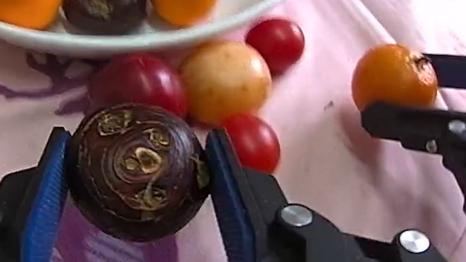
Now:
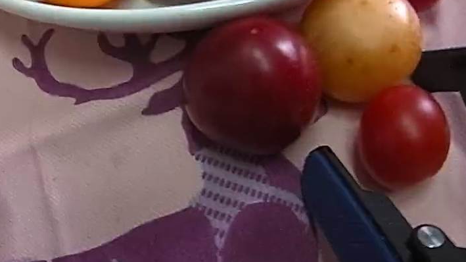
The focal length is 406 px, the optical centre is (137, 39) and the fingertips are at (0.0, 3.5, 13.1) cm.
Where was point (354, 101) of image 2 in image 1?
[209, 121]
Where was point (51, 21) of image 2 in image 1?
out of view
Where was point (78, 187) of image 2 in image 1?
[0, 161]
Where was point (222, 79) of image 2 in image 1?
[116, 96]
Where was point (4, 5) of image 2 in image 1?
out of view
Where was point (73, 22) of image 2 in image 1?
[11, 38]
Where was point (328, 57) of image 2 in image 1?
[195, 89]
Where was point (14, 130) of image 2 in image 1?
out of view
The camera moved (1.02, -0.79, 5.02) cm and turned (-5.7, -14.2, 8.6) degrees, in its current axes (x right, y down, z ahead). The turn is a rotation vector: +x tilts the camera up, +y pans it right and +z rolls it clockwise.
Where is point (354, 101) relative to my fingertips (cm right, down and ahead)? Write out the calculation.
Match in image 1: (209, 121)
Lens distortion: too large to triangulate
Depth ≈ 11.4 cm
Right of the camera ≈ 6.9 cm
Down from the camera ≈ 1.9 cm
From the fingertips = (right, down, depth) - fingertips = (6.9, 1.9, 11.4) - (0.0, 3.5, 13.1) = (6.9, -1.6, -1.7) cm
If I closed now, would that point be between the fingertips? no
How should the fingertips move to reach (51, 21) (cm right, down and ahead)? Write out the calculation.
Match in image 1: out of view, so can't triangulate
Depth ≈ 13.0 cm
Right of the camera = (x - centre x) · depth / focal length = (51 - 137) · 13.0 / 406 = -2.8 cm
Down from the camera = (y - centre y) · depth / focal length = (21 - 39) · 13.0 / 406 = -0.6 cm
From the fingertips = (right, down, depth) - fingertips = (-2.8, -0.6, 13.0) - (0.0, 3.5, 13.1) = (-2.8, -4.1, -0.1) cm
If I closed now, would that point be between the fingertips? no
